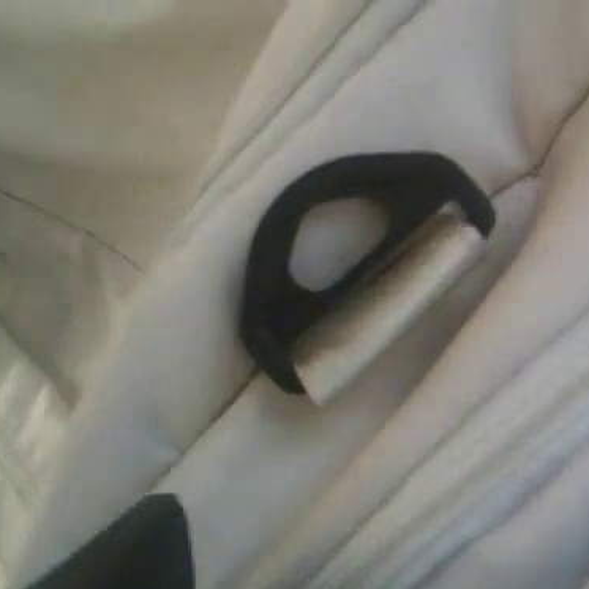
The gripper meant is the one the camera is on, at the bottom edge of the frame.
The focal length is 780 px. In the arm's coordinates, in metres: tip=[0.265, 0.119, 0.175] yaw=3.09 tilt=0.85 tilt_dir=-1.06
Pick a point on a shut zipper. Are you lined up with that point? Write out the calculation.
Shut zipper: at (537, 427)
Where the gripper would land, going straight down: (419, 563)
Offset right in the image ≈ 0.020 m
Offset up in the image ≈ 0.020 m
Image right, in the arm's axes = (cos(yaw), sin(yaw)) = (cos(3.09), sin(3.09)) = (-0.999, 0.052)
Image up, in the arm's axes = (-sin(yaw), cos(yaw)) = (-0.052, -0.999)
Move = offset right × image right + offset up × image up = 0.020 × (-0.999, 0.052) + 0.020 × (-0.052, -0.999) = (-0.021, -0.019) m
New position = tip + move = (0.265, 0.119) + (-0.021, -0.019) = (0.244, 0.100) m
Length of the move = √((-0.021)² + (-0.019)²) = 0.028 m
Lined up (within 0.02 m)? 0.028 ≥ 0.02, so no
